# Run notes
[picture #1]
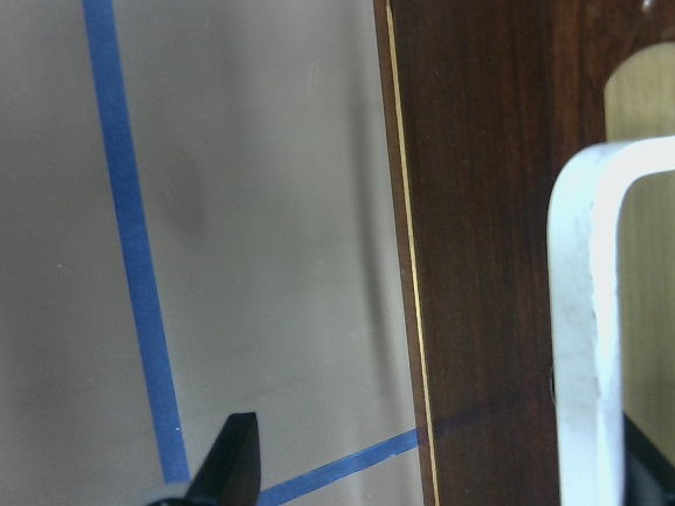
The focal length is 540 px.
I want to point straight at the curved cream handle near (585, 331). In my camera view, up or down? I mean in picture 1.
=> up
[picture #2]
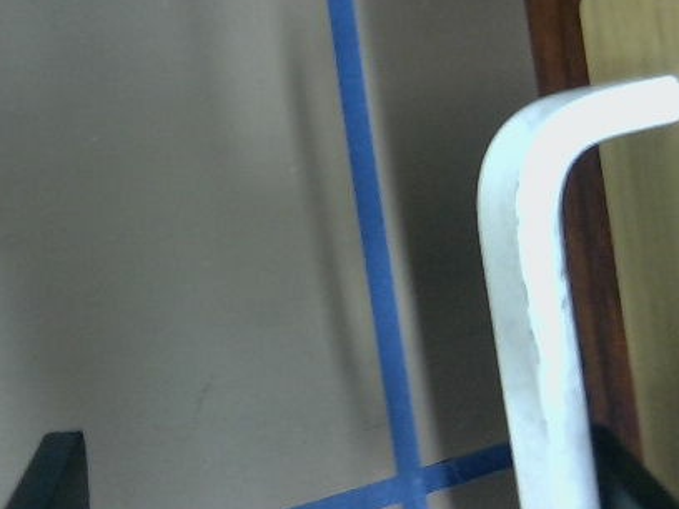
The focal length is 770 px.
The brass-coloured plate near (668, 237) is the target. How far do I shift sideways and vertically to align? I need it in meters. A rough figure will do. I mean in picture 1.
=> right by 0.06 / up by 0.06
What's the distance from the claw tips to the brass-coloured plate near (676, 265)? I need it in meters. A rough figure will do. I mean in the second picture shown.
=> 0.08
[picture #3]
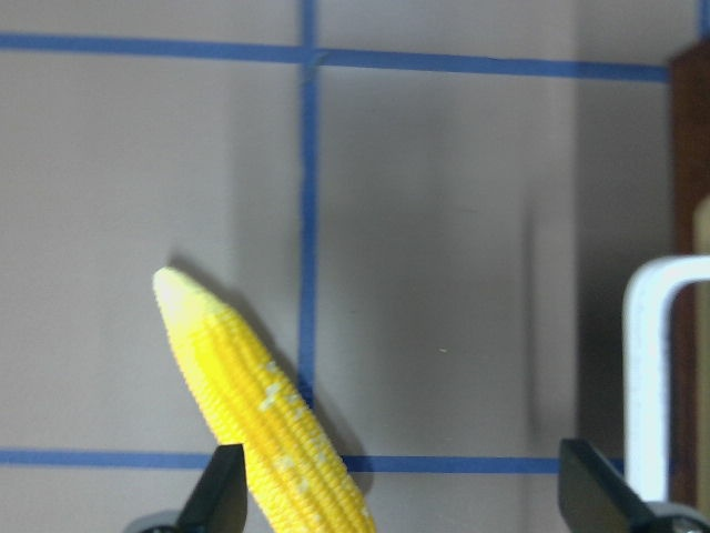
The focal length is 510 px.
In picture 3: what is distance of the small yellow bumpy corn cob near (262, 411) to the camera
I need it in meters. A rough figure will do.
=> 0.29
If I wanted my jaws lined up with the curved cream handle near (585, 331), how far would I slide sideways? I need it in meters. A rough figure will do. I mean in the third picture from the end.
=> right by 0.03
